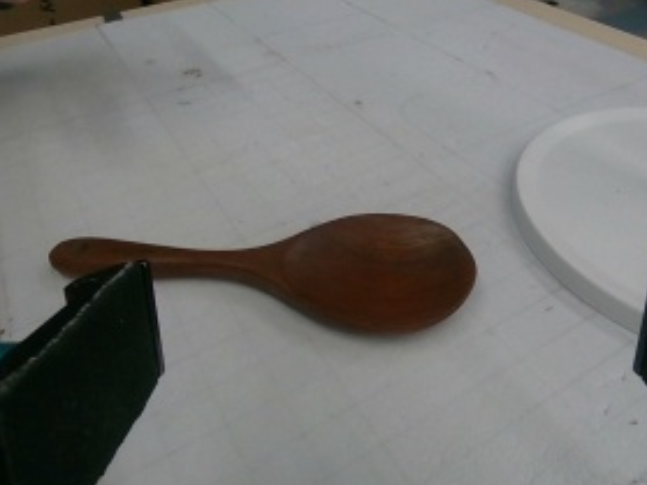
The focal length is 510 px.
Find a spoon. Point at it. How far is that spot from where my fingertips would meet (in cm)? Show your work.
Where the fingertips would meet: pixel (382, 286), depth ≈ 11.2 cm
Spoon: pixel (374, 272), depth ≈ 23.3 cm
Forward = object depth − fingertip depth = 23.3 − 11.2 = 12.1 cm
Right of the fingertips ≈ 0.6 cm
Down from the fingertips ≈ 0.1 cm
Distance = √(forward² + right² + down²) = √(12.1² + 0.6² + 0.1²) = 12.1 cm
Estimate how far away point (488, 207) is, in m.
0.285
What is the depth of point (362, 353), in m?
0.217
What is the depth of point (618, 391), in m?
0.199
